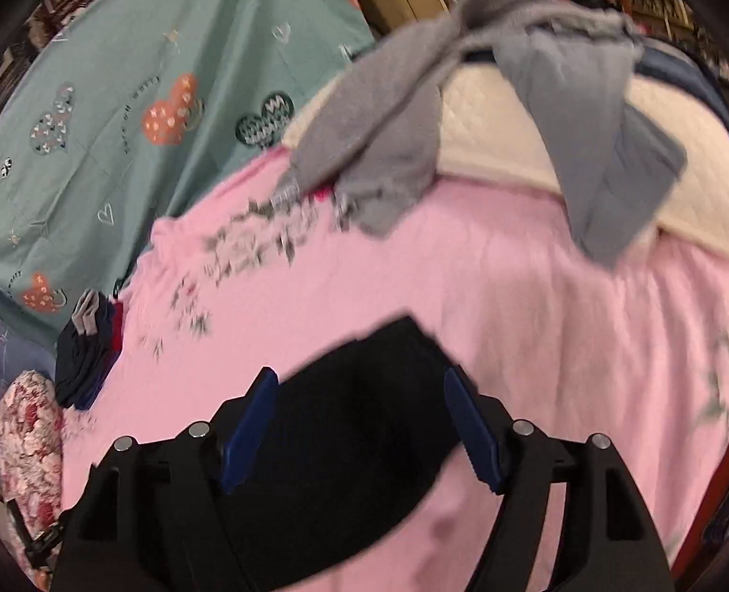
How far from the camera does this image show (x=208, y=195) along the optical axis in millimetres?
500

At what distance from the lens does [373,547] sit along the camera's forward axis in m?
0.12

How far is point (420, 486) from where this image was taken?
0.14 m

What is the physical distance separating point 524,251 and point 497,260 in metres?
0.02

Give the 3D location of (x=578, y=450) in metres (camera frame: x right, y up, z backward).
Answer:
(0.067, -0.048, -0.063)

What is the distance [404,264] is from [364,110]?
0.21 metres

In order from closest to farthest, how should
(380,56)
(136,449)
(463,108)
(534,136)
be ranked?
(136,449)
(534,136)
(463,108)
(380,56)

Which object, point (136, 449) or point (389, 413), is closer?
point (136, 449)

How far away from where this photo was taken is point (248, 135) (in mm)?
544

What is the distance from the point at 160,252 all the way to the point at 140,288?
0.09 meters

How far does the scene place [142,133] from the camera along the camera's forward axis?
39.9cm

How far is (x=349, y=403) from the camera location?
0.624 ft

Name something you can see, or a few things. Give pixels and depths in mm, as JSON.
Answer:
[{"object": "cream cushion", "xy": [500, 129], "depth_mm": 226}, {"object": "pants", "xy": [358, 413], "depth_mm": 183}]

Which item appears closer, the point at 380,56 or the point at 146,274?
the point at 380,56

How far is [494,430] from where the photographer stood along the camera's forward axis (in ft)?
0.24

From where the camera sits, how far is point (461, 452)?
14.1cm

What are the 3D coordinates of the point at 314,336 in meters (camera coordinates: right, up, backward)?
(-0.042, -0.035, -0.243)

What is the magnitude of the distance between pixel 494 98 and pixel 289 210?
0.30 m
